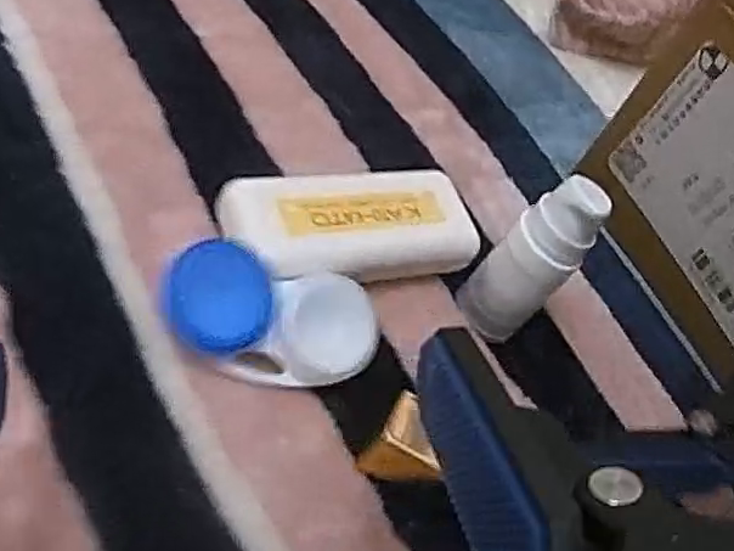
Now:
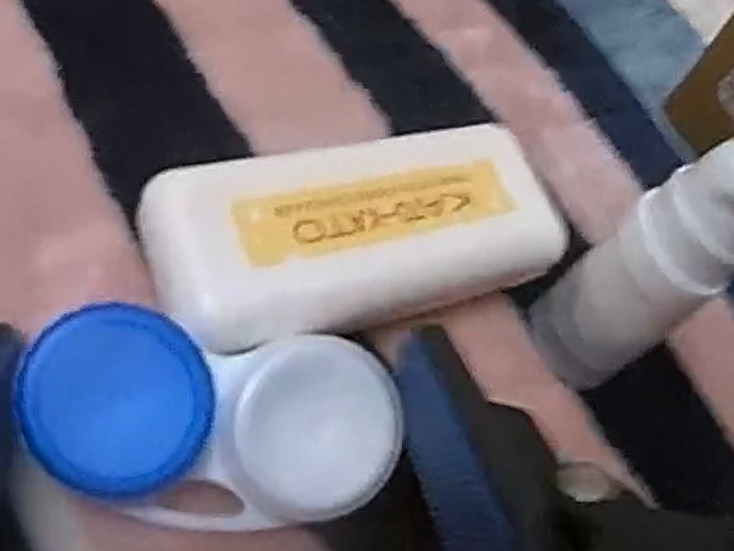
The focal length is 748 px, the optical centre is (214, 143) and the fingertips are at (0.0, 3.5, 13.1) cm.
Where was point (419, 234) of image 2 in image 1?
[386, 228]
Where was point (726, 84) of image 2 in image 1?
[613, 156]
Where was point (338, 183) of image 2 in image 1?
[338, 195]
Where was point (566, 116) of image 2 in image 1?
[492, 173]
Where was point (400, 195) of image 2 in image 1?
[375, 205]
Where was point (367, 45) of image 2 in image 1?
[360, 117]
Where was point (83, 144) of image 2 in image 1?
[181, 161]
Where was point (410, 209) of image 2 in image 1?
[381, 214]
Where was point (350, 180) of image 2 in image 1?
[345, 194]
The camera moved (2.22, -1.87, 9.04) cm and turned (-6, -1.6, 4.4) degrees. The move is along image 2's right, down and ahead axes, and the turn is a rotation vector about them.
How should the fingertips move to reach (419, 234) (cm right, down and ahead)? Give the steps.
Match in image 1: (386, 228)
Lens distortion: small
Without the rotation = (386, 228) rotated by (6, 1.6, -4.4) degrees = (410, 135)
Disparity in y = 135 - 234 = -99 px
Pixels from centre = 135 - 143 = -8 px
Depth = (focal length * move down - pixels from centre * move ahead) / disparity = (748 * (-1.87) - (-8) * 9.04) / (-99) = (-1398.76 - (-72.32)) / (-99) = -1326.44 / (-99) = 13.4 cm
Right of the camera = (x - centre x) * depth / focal length = (419 - 214) * 13.4 / 748 = 3.7 cm
Down from the camera = (y - centre y) * depth / focal length = (234 - 143) * 13.4 / 748 = 1.6 cm
Offset = (right, down, depth) - fingertips = (3.7, 1.6, 13.4) - (0.0, 3.5, 13.1) = (3.7, -1.9, 0.3) cm
Is that point where the fingertips would close? maybe
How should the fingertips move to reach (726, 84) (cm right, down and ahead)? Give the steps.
Match in image 1: (613, 156)
Lens distortion: too large to triangulate
Estimated depth ≈ 18.0 cm
Right of the camera ≈ 14.9 cm
Down from the camera ≈ -1.7 cm
Offset = (right, down, depth) - fingertips = (14.9, -1.7, 18.0) - (0.0, 3.5, 13.1) = (14.9, -5.2, 4.9) cm
Is that point where the fingertips would close? no
